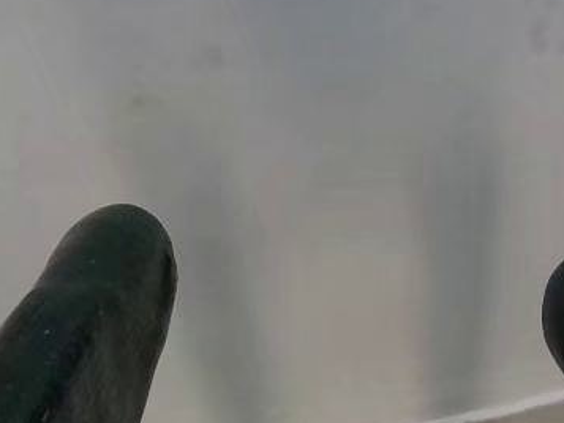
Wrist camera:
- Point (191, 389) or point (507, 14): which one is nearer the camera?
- Point (507, 14) is closer.
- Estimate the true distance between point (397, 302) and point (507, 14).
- About 35 centimetres.
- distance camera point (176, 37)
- 55 centimetres from the camera.
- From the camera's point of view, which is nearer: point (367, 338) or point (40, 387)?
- Point (40, 387) sits closer.
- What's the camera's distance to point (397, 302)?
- 76 centimetres or so.
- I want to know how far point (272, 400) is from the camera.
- 82 centimetres, roughly.
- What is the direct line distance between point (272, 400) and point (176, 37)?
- ~48 centimetres
